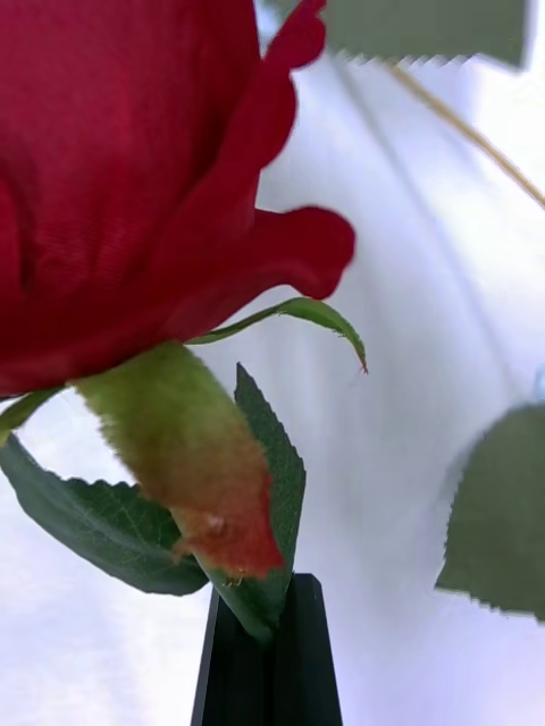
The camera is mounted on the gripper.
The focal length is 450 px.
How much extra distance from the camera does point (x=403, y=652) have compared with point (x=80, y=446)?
5.2 cm.
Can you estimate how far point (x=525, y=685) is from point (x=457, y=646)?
5.6 cm.
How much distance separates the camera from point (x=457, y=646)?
22.1 cm.
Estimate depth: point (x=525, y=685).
23.7 cm.
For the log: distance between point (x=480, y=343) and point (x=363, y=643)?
15.0 cm.
